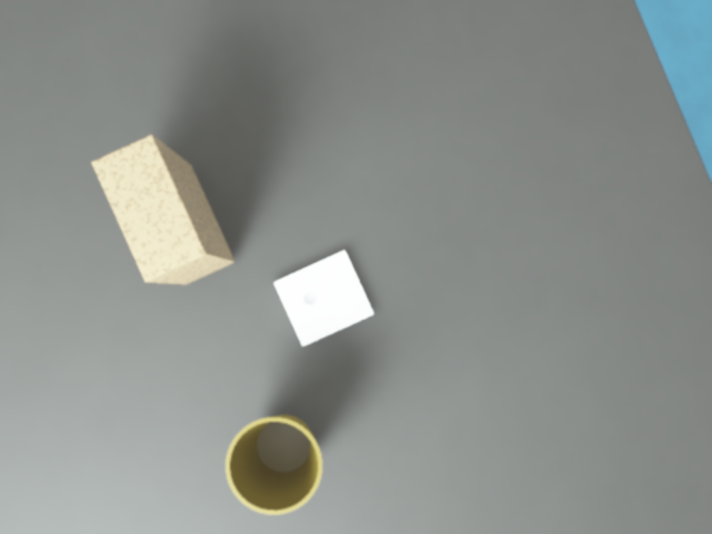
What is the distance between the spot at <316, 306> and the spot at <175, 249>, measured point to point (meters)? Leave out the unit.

0.188

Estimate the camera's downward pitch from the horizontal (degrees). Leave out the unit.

88

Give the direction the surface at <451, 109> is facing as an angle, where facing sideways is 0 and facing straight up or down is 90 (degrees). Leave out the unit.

90

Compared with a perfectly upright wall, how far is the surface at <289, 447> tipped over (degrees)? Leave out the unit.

90

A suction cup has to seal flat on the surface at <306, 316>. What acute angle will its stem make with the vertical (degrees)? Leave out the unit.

0

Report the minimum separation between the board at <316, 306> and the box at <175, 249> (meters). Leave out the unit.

0.042

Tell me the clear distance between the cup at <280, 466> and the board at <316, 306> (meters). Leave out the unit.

0.064

